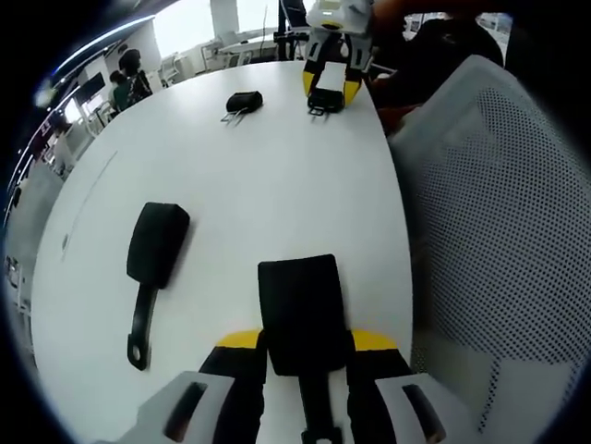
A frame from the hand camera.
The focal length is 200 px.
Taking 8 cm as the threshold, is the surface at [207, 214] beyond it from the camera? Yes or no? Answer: yes
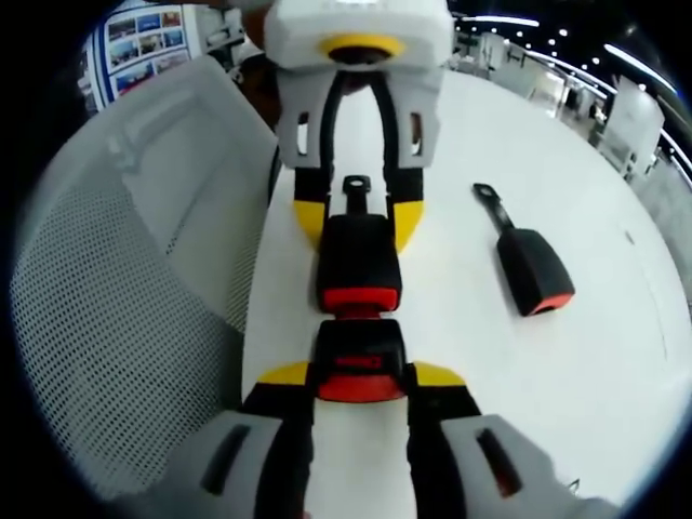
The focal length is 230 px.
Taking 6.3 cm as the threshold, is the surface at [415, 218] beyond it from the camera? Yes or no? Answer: yes
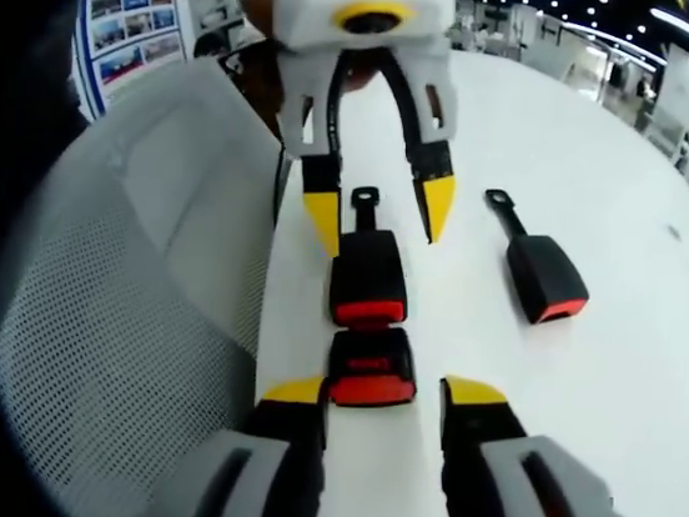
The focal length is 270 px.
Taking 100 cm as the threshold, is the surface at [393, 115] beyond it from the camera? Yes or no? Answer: no
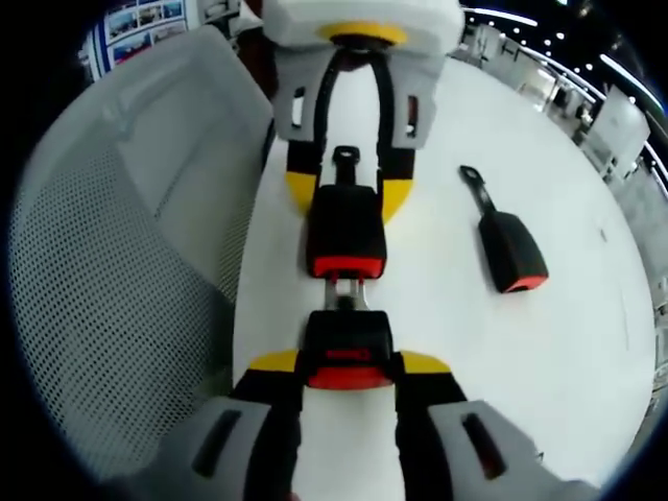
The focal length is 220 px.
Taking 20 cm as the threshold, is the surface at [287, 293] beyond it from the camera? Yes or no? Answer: no
